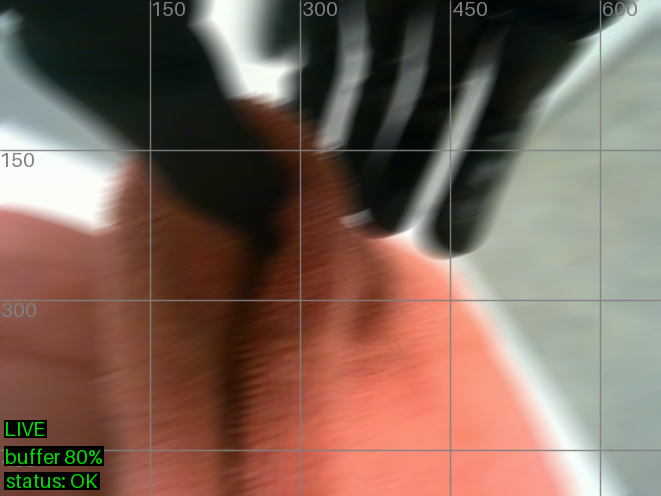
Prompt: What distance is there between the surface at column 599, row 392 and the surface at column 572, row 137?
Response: 441 mm

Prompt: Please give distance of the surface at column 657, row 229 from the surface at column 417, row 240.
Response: 348 mm

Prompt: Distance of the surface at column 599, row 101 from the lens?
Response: 725 mm

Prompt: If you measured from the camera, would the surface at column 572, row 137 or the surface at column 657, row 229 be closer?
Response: the surface at column 657, row 229

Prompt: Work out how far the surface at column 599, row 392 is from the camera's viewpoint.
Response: 573 mm

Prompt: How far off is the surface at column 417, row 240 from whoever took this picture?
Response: 696 mm

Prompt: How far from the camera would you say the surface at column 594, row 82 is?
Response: 745 mm

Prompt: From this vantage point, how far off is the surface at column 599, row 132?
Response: 705 mm

